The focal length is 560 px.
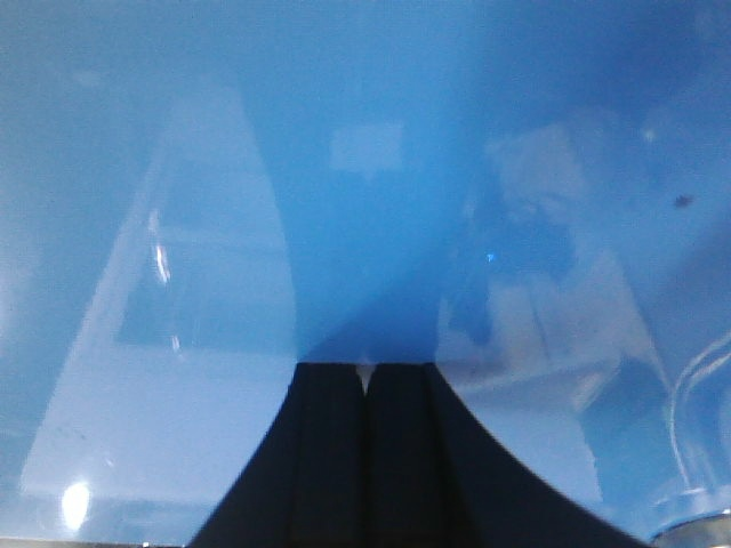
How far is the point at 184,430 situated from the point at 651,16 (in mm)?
113

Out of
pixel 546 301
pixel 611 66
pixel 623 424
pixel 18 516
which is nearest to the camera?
pixel 611 66

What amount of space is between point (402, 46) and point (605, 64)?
2.5cm

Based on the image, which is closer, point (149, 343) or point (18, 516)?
point (149, 343)

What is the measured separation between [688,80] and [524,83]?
0.066 feet

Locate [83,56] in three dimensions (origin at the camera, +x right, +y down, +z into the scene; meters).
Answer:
(-0.032, -0.023, 0.065)

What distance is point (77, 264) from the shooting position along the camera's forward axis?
0.09m

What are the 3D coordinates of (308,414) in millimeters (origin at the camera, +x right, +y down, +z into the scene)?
(-9, 25, 90)

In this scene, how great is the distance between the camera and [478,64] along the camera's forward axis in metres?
0.07

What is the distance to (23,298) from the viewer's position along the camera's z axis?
0.306ft

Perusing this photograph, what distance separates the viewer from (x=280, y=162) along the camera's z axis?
0.248 ft

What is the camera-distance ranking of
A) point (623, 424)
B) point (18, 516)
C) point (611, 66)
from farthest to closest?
point (18, 516), point (623, 424), point (611, 66)

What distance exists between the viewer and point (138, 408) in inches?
4.56

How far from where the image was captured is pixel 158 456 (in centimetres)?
12.9

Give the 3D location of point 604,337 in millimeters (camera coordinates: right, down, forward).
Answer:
(43, 15, 103)

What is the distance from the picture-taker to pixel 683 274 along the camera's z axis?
0.301ft

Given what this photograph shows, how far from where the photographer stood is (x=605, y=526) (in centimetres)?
6.2

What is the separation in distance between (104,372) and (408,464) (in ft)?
0.21

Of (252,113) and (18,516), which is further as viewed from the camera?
(18,516)

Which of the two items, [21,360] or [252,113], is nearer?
[252,113]

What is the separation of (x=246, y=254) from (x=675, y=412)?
88mm

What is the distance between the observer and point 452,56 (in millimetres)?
65

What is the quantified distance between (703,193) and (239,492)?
0.07 m
